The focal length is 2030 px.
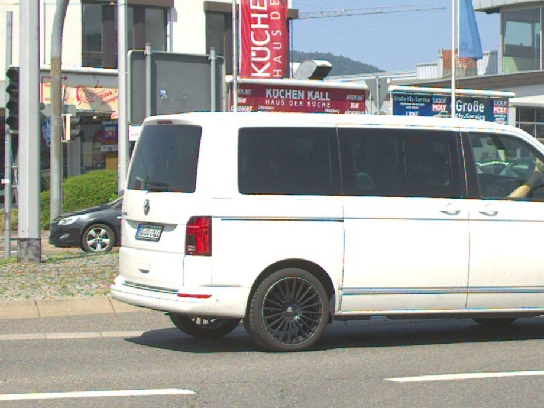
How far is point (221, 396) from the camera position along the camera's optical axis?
13543mm

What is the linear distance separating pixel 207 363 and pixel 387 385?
224 cm

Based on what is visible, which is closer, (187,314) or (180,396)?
(180,396)

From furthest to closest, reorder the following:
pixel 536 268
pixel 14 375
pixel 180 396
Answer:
pixel 536 268 → pixel 14 375 → pixel 180 396

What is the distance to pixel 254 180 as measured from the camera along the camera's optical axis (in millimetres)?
16352

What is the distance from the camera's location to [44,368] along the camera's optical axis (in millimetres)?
15698

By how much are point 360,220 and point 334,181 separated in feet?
1.28

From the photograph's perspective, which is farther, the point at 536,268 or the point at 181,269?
the point at 536,268

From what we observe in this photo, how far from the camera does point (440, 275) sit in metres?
16.9

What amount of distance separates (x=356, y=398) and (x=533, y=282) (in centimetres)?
418

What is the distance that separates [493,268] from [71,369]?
12.2 ft

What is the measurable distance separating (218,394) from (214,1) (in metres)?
50.9

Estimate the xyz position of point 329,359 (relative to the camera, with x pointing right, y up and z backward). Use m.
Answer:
(0.47, -1.27, -16.67)

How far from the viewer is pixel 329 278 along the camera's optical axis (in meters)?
16.5

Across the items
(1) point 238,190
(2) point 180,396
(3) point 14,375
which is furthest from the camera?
(1) point 238,190

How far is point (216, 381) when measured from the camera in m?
14.6

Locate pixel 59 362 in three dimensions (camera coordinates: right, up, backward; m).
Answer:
(-1.70, -1.26, -16.27)

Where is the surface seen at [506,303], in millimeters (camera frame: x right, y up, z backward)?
(1990, -839, -17149)

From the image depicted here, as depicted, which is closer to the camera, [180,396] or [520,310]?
[180,396]

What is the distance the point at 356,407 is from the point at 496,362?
3388 millimetres

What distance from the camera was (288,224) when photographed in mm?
16336

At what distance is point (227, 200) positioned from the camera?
53.1 feet

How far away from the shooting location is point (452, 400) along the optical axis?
43.8ft
